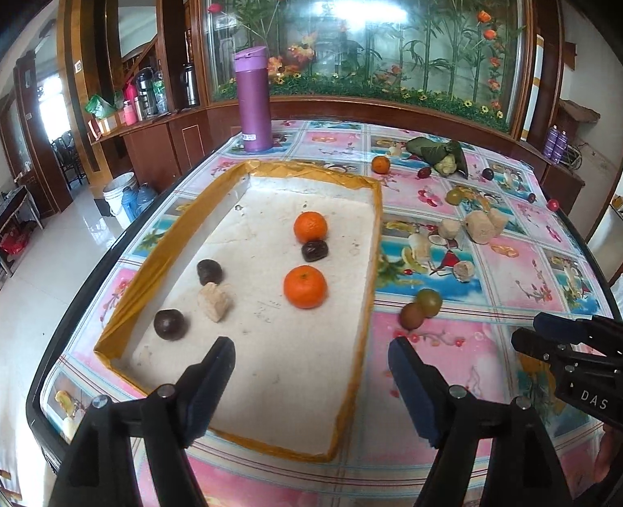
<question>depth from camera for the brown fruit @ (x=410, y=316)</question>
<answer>Roughly 181 mm</answer>
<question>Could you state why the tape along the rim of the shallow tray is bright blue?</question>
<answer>The tape along the rim of the tray is not blue but yellowish-brown.</answer>
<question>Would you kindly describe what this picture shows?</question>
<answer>The picture shows a table with a patterned cover in an indoor room, holding a shallow tray and various fruits and pieces of produce, with black gripper jaws in the foreground.</answer>
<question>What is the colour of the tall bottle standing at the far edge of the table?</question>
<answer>Purple</answer>
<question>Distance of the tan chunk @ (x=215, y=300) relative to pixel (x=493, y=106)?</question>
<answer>Roughly 1583 mm</answer>
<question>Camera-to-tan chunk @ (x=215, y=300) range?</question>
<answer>Roughly 182 mm</answer>
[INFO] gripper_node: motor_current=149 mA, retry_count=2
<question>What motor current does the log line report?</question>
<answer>149 mA</answer>
